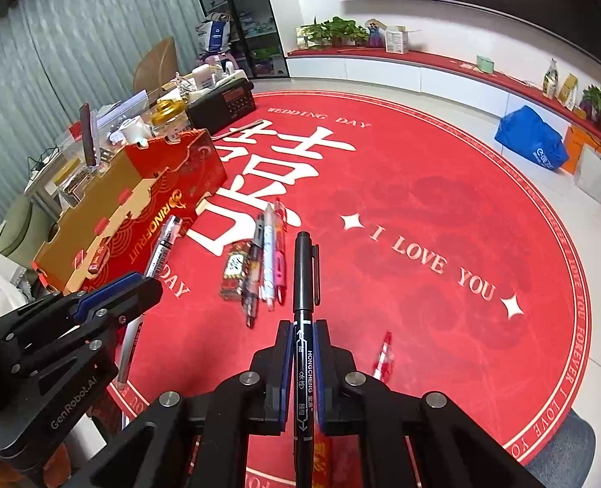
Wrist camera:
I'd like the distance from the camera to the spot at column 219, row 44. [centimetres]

About 178.2 centimetres.

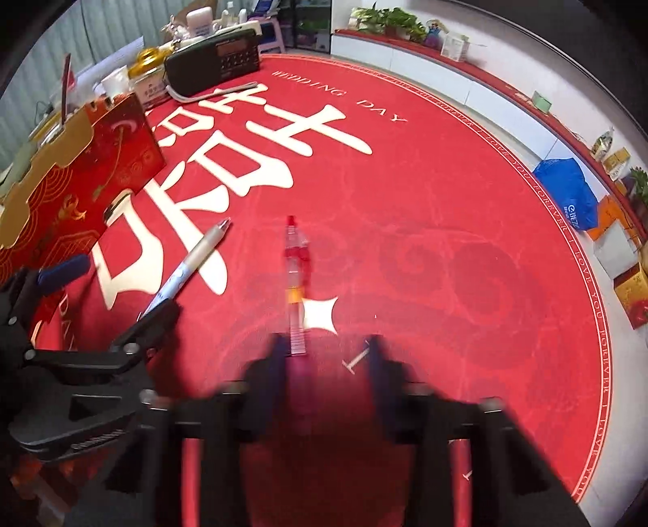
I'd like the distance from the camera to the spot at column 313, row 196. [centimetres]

About 17.3 centimetres.

